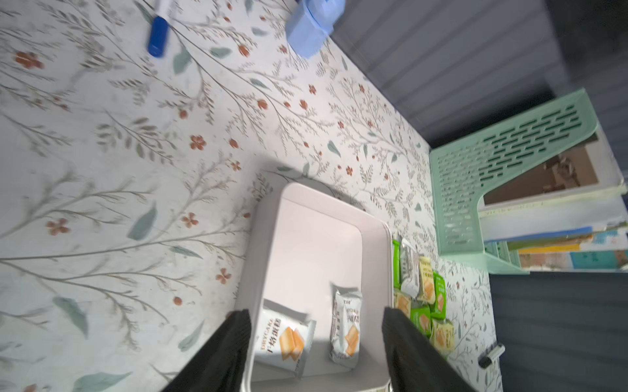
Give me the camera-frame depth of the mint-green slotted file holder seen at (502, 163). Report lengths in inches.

17.8

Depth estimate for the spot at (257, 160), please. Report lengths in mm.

276

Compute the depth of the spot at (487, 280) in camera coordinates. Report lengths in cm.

64.0

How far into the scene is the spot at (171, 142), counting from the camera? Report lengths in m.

0.222

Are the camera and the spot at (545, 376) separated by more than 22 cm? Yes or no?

yes

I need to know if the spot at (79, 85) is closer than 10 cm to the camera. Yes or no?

no

